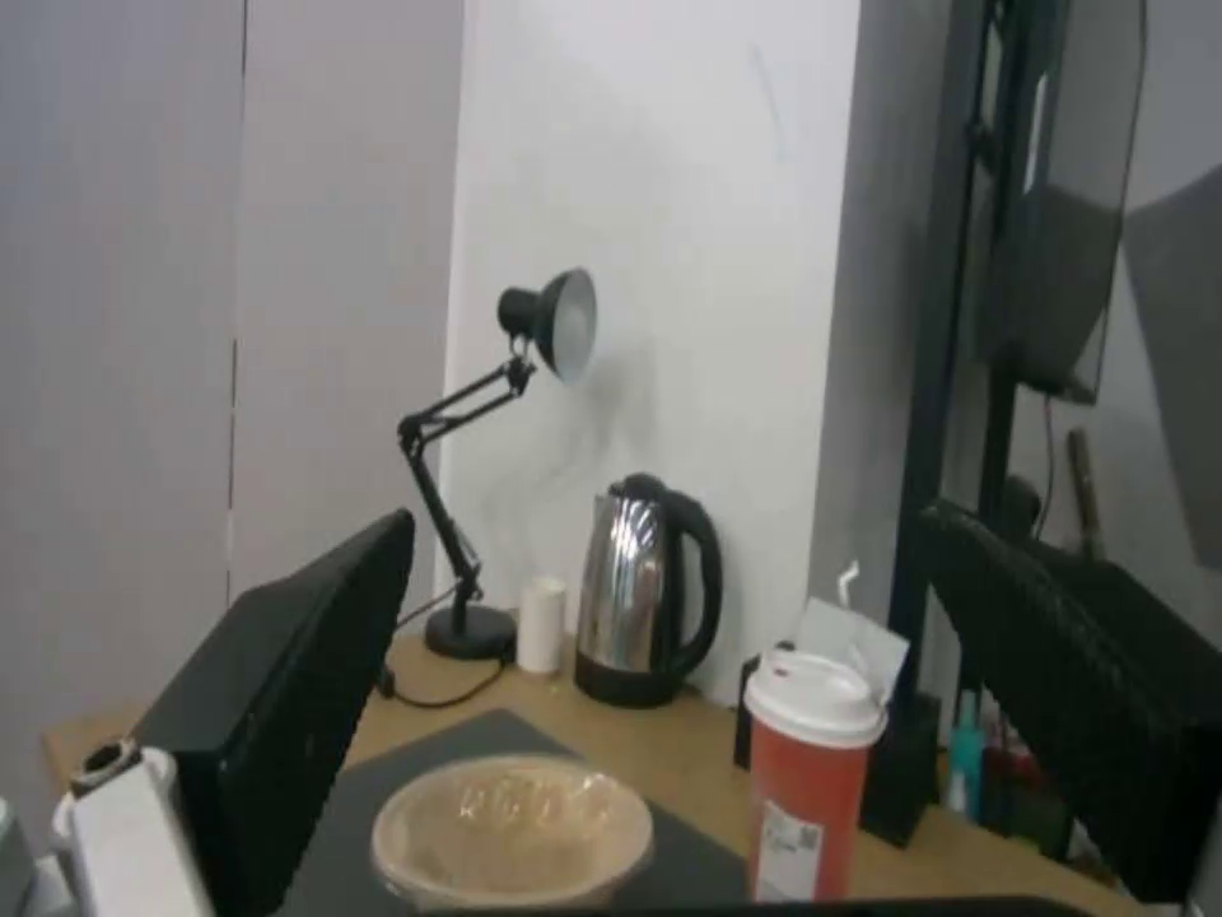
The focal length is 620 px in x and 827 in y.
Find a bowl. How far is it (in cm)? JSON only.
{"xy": [485, 832], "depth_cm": 51.8}
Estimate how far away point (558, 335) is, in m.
0.841
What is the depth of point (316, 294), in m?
1.211
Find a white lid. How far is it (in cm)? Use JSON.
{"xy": [812, 698], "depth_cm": 40.2}
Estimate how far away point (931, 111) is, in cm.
95.6
